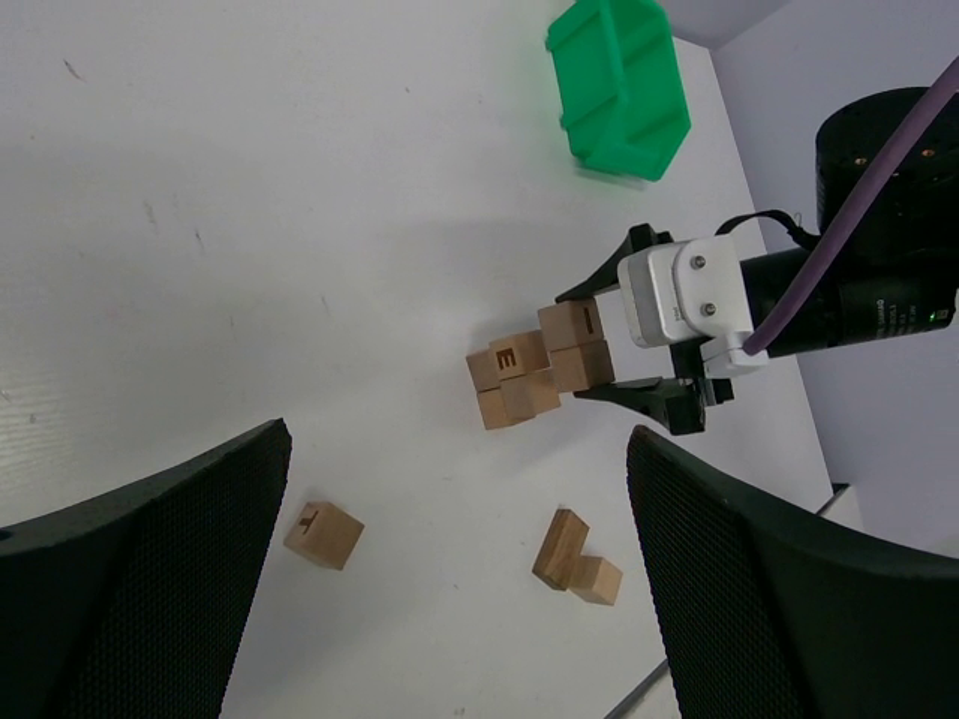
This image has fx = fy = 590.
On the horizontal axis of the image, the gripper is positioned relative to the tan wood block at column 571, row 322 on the left.
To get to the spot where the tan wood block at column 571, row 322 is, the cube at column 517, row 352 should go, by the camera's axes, 0.03 m right, 0.02 m up and 0.04 m back.
